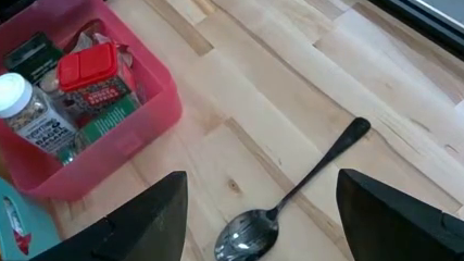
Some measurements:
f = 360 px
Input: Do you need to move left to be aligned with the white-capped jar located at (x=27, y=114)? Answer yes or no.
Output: Yes.
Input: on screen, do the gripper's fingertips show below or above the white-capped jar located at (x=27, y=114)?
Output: Below.
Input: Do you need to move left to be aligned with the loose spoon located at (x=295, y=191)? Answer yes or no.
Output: No.
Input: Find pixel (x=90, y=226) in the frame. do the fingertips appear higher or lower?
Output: Higher.
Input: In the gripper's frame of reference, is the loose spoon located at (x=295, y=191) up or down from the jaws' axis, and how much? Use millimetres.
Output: Down 126 millimetres.
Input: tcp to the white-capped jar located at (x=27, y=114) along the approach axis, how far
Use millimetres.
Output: 239 millimetres.
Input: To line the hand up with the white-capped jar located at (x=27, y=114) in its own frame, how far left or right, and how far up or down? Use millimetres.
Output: Left 219 millimetres / down 54 millimetres.
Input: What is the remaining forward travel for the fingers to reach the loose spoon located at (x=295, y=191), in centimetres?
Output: 21.4 centimetres.
